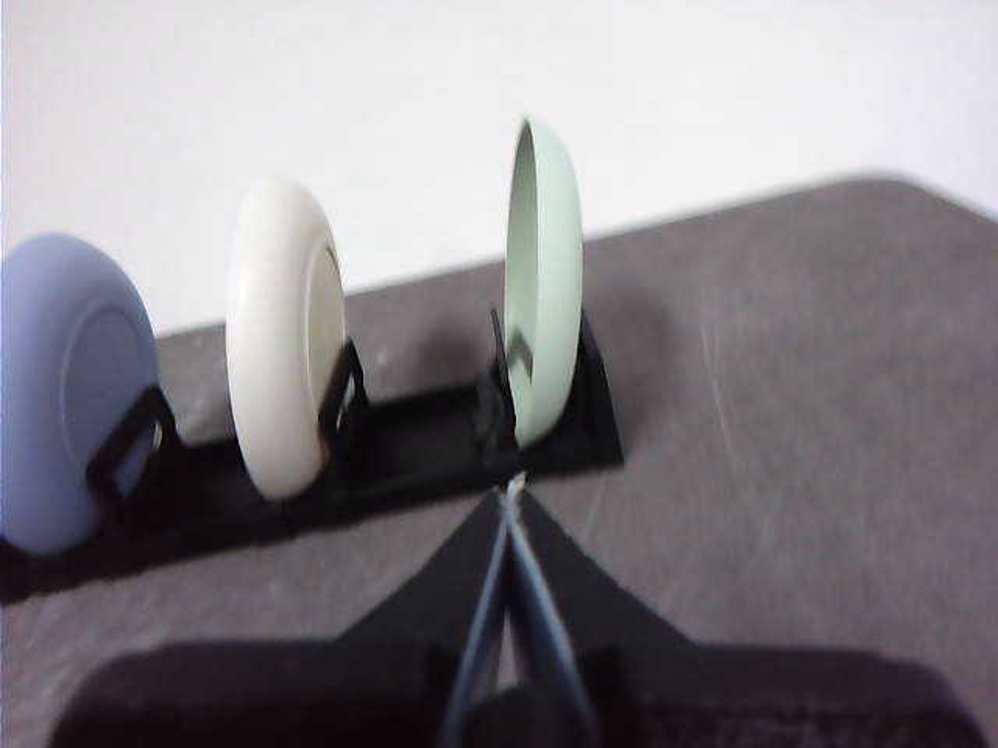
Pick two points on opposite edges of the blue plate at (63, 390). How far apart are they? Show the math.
Real size ≈ 18.1 cm
Opposite edges: (79, 240), (79, 543)
Apparent size = 543 - 240 = 303 px
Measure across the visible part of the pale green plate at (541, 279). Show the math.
Real size ≈ 16.5 cm
Opposite edges: (542, 123), (542, 435)
Apparent size = 435 - 123 = 312 px
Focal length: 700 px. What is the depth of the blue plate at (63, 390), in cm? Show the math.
Distance = focal length * real size / apparent size = 700 * 18.1 / 303 = 41.8 cm
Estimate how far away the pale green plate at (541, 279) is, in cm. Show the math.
Distance = focal length * real size / apparent size = 700 * 16.5 / 312 = 37.0 cm
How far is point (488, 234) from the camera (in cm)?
78.8
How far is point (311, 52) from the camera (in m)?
0.693
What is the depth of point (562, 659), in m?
0.079
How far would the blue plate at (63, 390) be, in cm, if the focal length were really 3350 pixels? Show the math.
Distance = focal length * real size / apparent size = 3350 * 18.1 / 303 = 200.1 cm
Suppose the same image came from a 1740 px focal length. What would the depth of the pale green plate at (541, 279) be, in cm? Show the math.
Distance = focal length * real size / apparent size = 1740 * 16.5 / 312 = 92.0 cm
